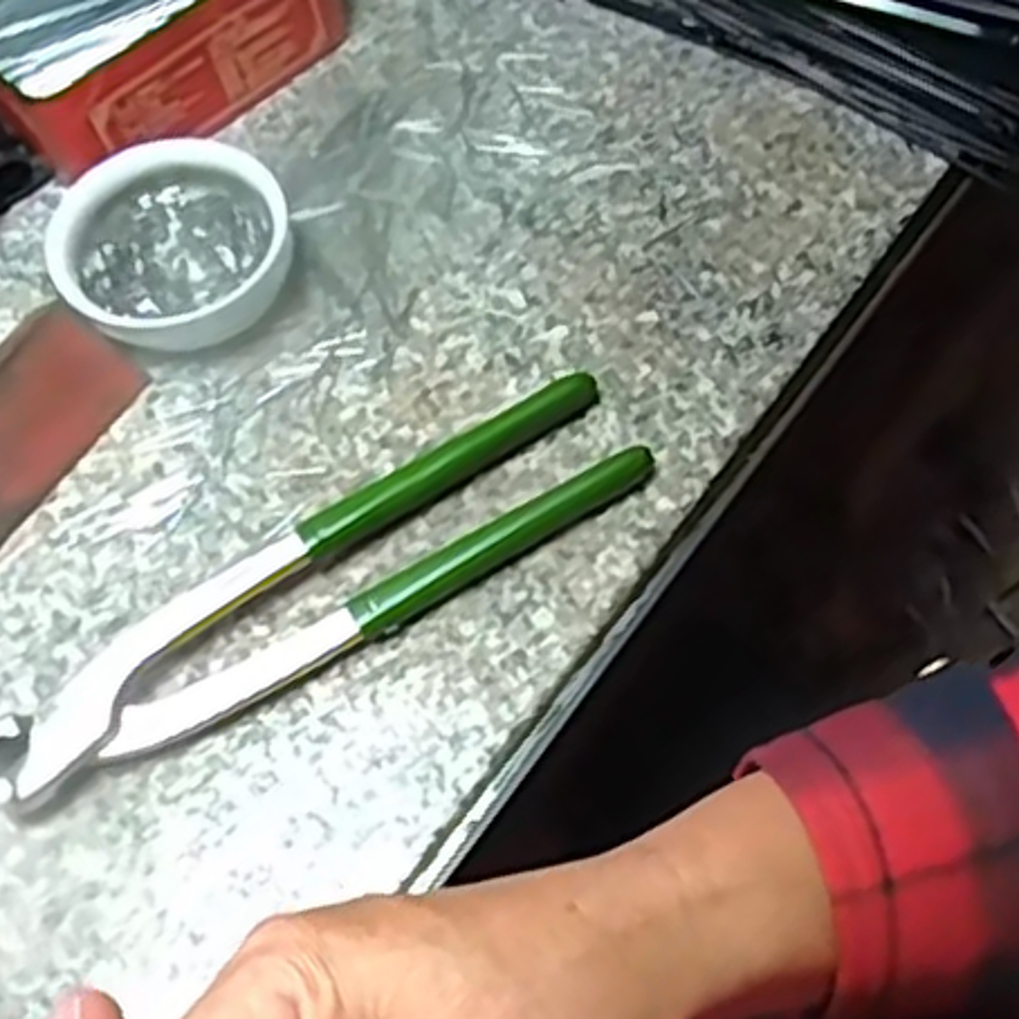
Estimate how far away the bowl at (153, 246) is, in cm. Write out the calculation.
Edge pixels: (43, 244), (295, 244)
Physical span ≈ 8.0 cm
Span in the image = 295 − 43 = 252 px
Focal length ≈ 1310 px
Distance from the camera = focal length × physical span / span in the image = 1310 × 8.0 / 252 = 41.6 cm
